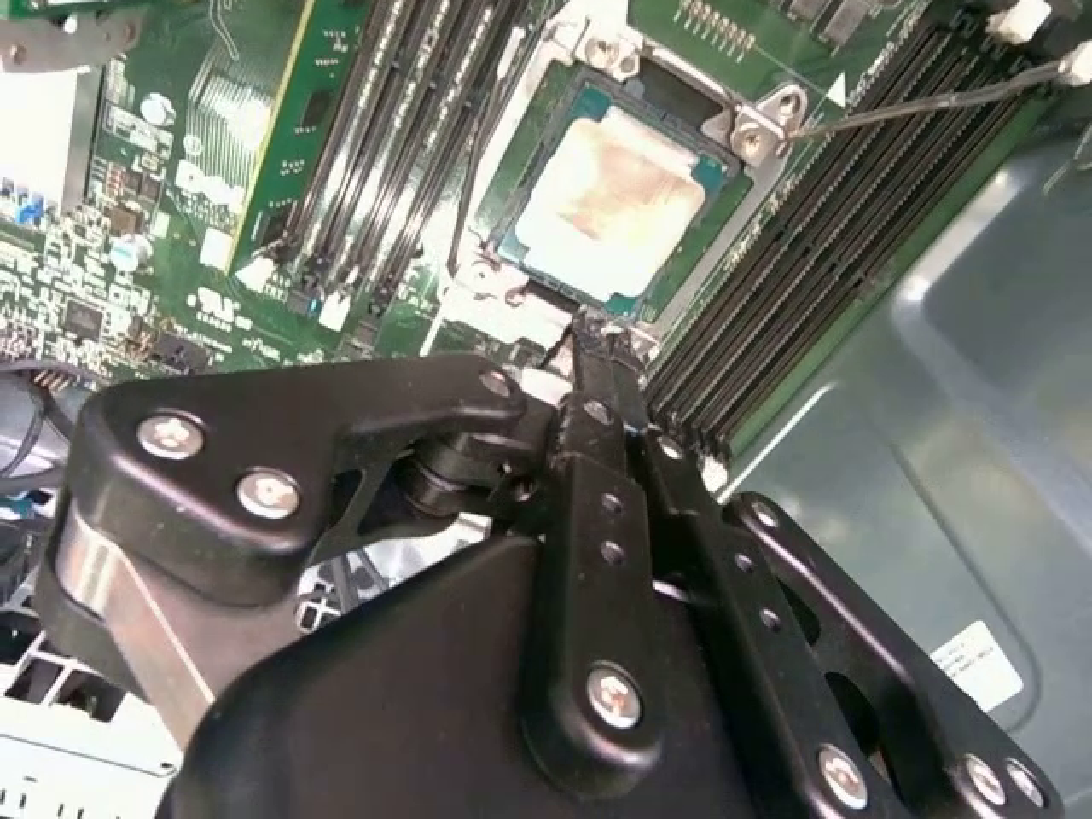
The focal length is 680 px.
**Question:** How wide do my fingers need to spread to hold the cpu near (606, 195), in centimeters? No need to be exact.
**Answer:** Maybe 4 cm.

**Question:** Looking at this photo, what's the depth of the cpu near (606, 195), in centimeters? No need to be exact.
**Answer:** I'd say 19 cm.

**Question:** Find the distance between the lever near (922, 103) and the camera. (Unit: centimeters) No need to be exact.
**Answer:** About 17 cm from the camera.

